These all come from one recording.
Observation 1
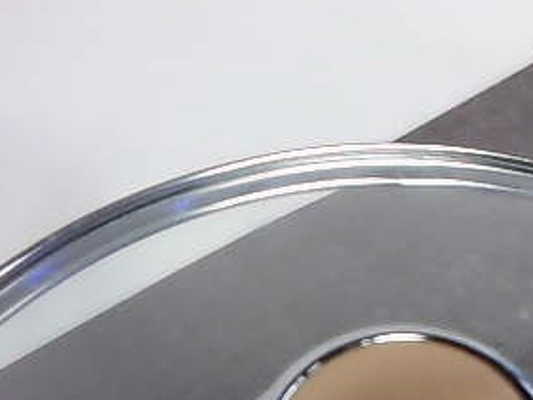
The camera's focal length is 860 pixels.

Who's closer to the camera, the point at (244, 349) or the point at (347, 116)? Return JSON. {"answer": "point at (244, 349)"}
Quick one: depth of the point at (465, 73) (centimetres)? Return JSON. {"answer_cm": 96.3}
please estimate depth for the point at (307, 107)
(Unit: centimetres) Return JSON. {"answer_cm": 85.8}
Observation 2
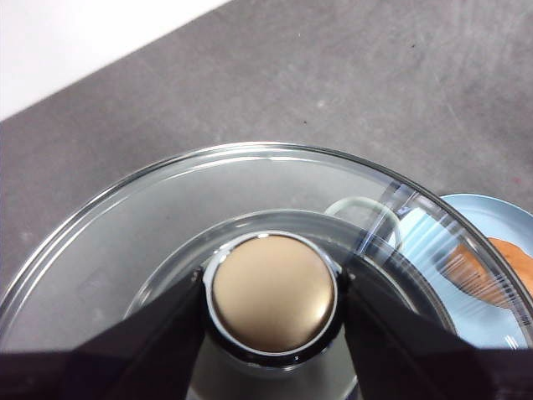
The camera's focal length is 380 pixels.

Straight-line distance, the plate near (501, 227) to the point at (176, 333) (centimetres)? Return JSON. {"answer_cm": 44.9}
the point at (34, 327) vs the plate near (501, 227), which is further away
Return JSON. {"answer": "plate near (501, 227)"}
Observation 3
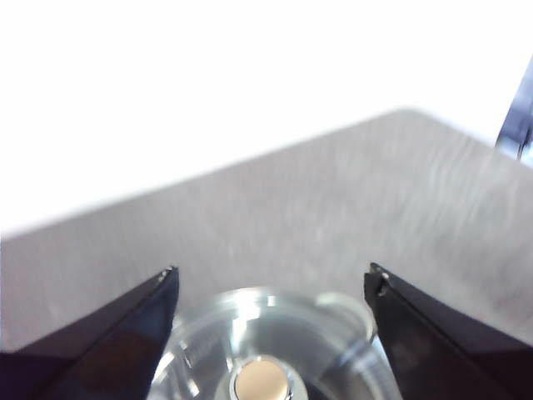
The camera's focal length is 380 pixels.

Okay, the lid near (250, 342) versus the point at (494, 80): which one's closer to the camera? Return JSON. {"answer": "lid near (250, 342)"}
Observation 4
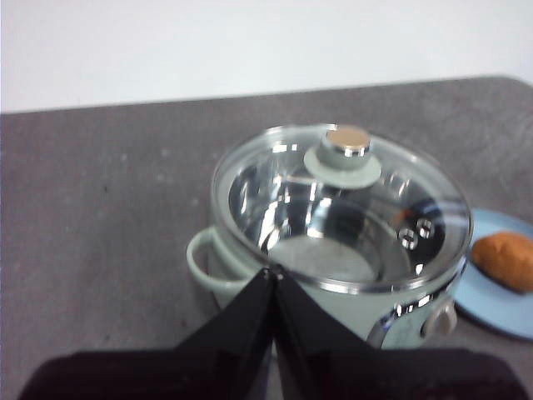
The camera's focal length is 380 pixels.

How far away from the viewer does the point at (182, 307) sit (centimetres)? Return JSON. {"answer_cm": 40.6}
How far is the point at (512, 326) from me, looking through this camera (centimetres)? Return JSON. {"answer_cm": 41.3}
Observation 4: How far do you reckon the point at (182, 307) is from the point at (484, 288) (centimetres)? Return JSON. {"answer_cm": 35.0}
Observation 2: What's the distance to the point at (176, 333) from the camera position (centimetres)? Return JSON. {"answer_cm": 9.5}
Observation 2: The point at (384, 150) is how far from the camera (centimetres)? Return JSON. {"answer_cm": 51.0}
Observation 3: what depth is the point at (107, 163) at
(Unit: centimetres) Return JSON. {"answer_cm": 67.4}
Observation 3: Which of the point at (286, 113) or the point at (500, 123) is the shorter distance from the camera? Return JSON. {"answer": "point at (286, 113)"}
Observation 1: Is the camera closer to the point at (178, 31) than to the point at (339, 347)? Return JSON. {"answer": false}
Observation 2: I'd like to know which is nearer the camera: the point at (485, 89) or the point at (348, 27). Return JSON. {"answer": "point at (485, 89)"}
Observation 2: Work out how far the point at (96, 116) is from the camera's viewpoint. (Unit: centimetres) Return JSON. {"answer_cm": 55.8}
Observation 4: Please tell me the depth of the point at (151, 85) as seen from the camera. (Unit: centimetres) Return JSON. {"answer_cm": 75.0}
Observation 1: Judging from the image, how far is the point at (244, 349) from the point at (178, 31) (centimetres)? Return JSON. {"answer_cm": 27.0}
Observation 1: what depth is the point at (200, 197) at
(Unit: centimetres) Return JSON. {"answer_cm": 21.3}
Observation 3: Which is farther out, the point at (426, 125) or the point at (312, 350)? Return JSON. {"answer": "point at (426, 125)"}
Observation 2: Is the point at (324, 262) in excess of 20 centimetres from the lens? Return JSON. {"answer": false}
